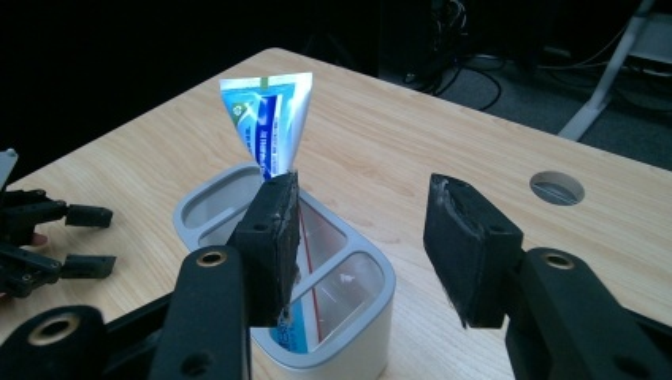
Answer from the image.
Range to the grey divided holder near x=358, y=323 in meters?
Answer:
0.162 m
How far off is the spot at x=30, y=266 from whoever took this picture in meters?
Answer:
0.284 m
Tell me the distance from the camera to the spot at x=466, y=246. I need it in meters.
Answer:
0.078 m
Depth estimate for the spot at x=649, y=24, please. I need it in meters.
Answer:
1.173 m
